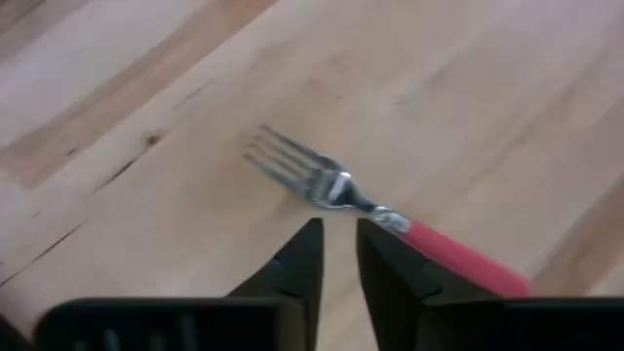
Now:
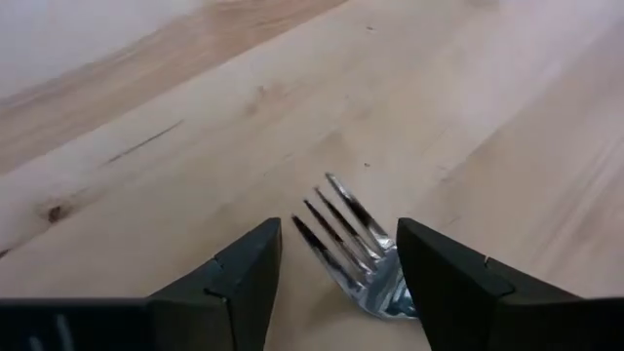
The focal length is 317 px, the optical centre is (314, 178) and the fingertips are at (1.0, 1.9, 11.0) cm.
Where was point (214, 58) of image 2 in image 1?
[227, 32]
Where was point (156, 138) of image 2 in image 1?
[197, 92]
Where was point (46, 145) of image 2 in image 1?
[139, 103]
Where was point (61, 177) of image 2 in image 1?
[150, 120]
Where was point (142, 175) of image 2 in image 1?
[192, 116]
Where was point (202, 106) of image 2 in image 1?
[222, 67]
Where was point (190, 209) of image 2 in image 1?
[220, 134]
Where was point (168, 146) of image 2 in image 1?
[204, 96]
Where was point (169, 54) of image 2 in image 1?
[198, 34]
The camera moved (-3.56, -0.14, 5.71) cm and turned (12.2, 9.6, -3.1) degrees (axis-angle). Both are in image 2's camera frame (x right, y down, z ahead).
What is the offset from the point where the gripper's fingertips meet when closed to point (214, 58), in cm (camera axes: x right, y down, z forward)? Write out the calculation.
Same point in image 1: (227, 32)
Lens distortion: small
Without the rotation = (227, 32) rotated by (-12.2, -9.6, 3.1) degrees = (182, 96)
Disparity in y = 96 - 58 = 38 px
Pixels from centre = 96 - 178 = -82 px
Depth = (focal length * move down - pixels from centre * move ahead) / disparity = (317 * (-0.14) - (-82) * 5.71) / 38 = (-44.38 - (-468.22)) / 38 = 423.84 / 38 = 11.2 cm
Right of the camera = (x - centre x) * depth / focal length = (214 - 314) * 11.2 / 317 = -3.5 cm
Down from the camera = (y - centre y) * depth / focal length = (58 - 178) * 11.2 / 317 = -4.2 cm
From the fingertips = (right, down, depth) - fingertips = (-3.5, -4.2, 11.2) - (1.0, 1.9, 11.0) = (-4.5, -6.1, 0.2) cm
Between the fingers? no
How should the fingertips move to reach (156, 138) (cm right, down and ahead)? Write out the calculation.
Same point in image 1: (197, 92)
Lens distortion: small
Without the rotation = (197, 92) rotated by (-12.2, -9.6, 3.1) degrees = (141, 150)
Disparity in x = 141 - 156 = -15 px
Pixels from centre = 141 - 314 = -173 px
Depth = (focal length * move right - pixels from centre * move ahead) / disparity = (317 * (-3.56) - (-173) * 5.71) / (-15) = (-1128.52 - (-987.83)) / (-15) = -140.69 / (-15) = 9.4 cm
Right of the camera = (x - centre x) * depth / focal length = (156 - 314) * 9.4 / 317 = -4.7 cm
Down from the camera = (y - centre y) * depth / focal length = (138 - 178) * 9.4 / 317 = -1.2 cm
From the fingertips = (right, down, depth) - fingertips = (-4.7, -1.2, 9.4) - (1.0, 1.9, 11.0) = (-5.7, -3.1, -1.6) cm
Between the fingers? no
